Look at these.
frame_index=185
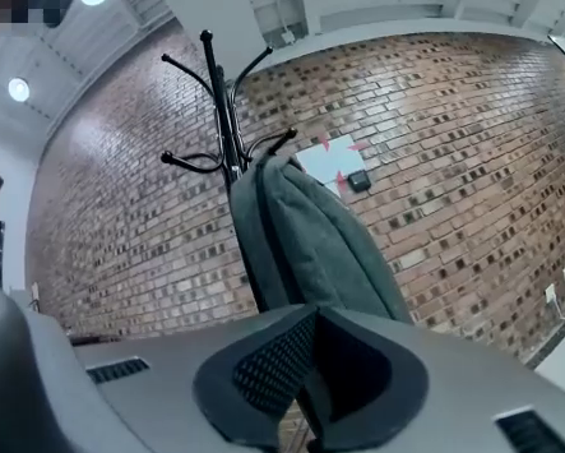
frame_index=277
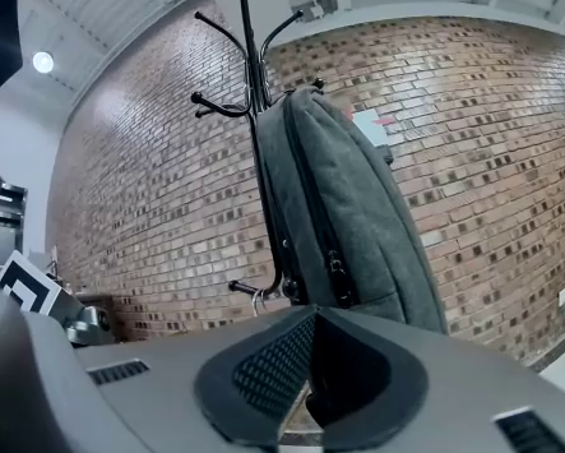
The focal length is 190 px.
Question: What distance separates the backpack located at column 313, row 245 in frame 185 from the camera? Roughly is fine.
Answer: Looks like 16 cm.

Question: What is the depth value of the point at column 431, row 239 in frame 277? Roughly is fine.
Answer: Roughly 66 cm from the viewpoint.

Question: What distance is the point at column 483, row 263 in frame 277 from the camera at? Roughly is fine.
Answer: About 57 cm.

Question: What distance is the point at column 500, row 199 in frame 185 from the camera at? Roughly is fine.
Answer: Looks like 60 cm.

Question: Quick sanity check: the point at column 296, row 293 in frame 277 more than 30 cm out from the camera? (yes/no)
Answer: no

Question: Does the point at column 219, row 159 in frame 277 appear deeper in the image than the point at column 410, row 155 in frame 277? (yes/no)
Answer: yes

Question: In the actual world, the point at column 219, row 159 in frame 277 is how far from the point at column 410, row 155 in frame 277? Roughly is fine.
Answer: About 99 cm.

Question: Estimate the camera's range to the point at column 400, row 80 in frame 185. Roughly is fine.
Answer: It's about 84 cm away.

